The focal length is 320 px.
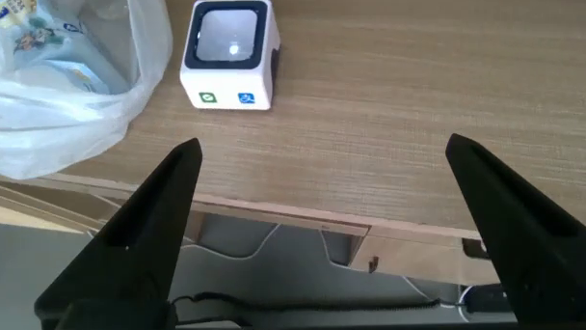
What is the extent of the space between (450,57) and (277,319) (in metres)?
0.89

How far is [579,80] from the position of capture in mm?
367

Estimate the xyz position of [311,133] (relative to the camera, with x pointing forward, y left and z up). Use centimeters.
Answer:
(36.9, -2.3, 3.7)

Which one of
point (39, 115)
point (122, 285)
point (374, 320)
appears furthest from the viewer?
point (374, 320)

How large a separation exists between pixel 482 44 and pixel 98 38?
50.8cm

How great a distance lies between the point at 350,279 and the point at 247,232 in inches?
14.63

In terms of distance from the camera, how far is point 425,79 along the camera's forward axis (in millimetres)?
383

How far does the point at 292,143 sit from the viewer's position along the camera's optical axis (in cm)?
36.7

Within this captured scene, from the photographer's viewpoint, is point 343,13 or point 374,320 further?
point 374,320

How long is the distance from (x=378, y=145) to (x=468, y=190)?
0.838ft

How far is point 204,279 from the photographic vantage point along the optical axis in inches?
40.83

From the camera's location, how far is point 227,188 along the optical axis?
1.163ft

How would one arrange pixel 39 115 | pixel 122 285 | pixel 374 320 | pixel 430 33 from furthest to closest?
pixel 374 320, pixel 430 33, pixel 39 115, pixel 122 285

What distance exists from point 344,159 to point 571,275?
29.1 cm

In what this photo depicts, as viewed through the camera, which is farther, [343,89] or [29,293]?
[29,293]

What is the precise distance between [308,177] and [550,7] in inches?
15.70

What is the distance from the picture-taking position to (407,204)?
0.33 m

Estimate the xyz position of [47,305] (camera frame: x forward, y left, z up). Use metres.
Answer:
(0.062, 0.048, -0.028)

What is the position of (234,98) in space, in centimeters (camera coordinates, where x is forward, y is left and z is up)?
(36.5, 6.7, 7.6)

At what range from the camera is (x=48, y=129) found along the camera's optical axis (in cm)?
31.3

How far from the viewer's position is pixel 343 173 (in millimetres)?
349

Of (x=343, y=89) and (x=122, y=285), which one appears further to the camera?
(x=343, y=89)

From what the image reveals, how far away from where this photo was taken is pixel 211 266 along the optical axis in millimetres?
1046
